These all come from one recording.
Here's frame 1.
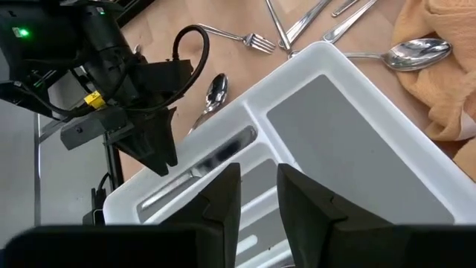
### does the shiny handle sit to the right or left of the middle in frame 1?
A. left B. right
B. right

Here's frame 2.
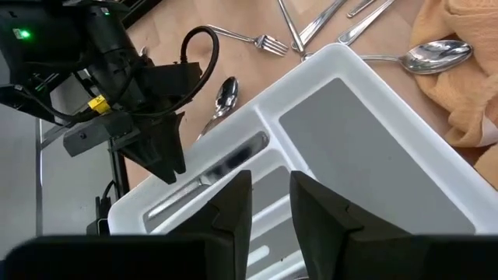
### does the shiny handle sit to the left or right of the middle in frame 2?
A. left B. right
B. right

